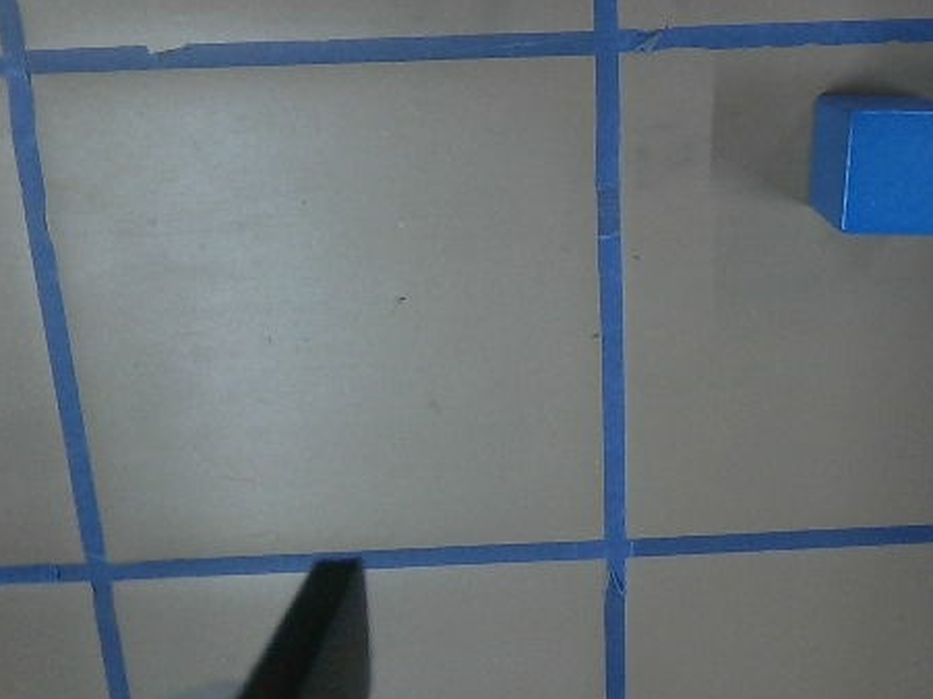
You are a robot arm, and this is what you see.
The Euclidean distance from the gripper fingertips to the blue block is 249 millimeters.
